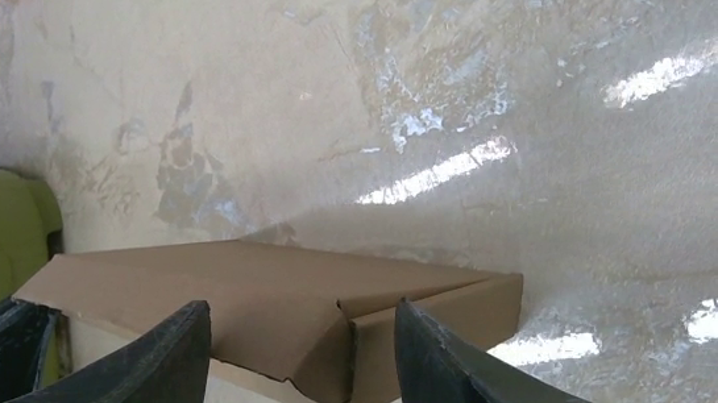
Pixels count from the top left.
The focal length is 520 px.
Give the straight-line distance between the paper box seen at (301, 315) and the tool tip. (in meters) Answer in a sentence.

The paper box seen at (301, 315) lies roughly 0.004 meters from the fingertips.

